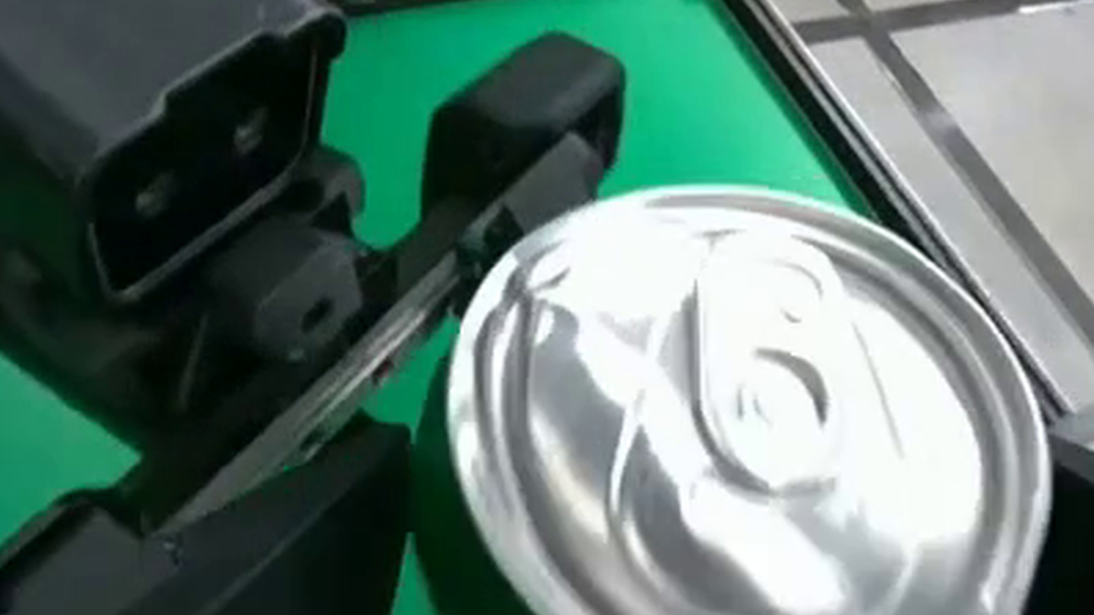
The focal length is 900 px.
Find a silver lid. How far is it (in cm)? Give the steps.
Pixel: (750, 489)
Opposite edges: (451, 359), (1037, 555)
Span in pixels = sqrt((1037 - 451)**2 + (555 - 359)**2) = 618 px
True span ~ 5.1 cm
Distance = focal length * true span / span in pixels = 900 * 5.1 / 618 = 7.4 cm
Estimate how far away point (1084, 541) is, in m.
0.087
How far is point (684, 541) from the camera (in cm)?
6.6
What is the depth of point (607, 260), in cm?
8.1
